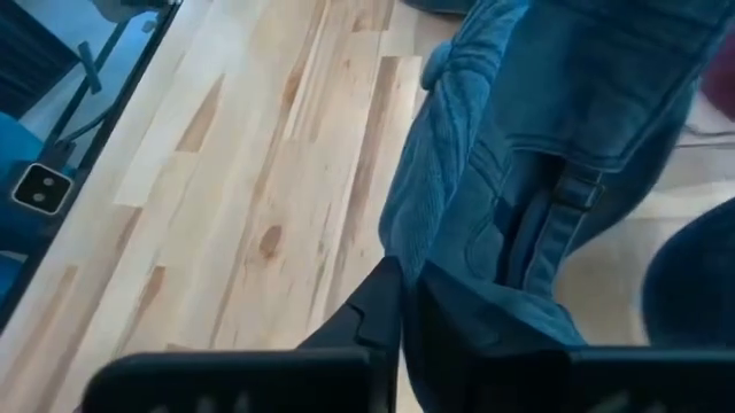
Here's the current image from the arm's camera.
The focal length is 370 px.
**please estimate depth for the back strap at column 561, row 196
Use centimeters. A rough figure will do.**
17 centimetres

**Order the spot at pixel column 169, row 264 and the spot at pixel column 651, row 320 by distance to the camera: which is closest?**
The spot at pixel column 651, row 320

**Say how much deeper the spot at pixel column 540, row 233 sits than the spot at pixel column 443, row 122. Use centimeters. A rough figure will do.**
7 centimetres

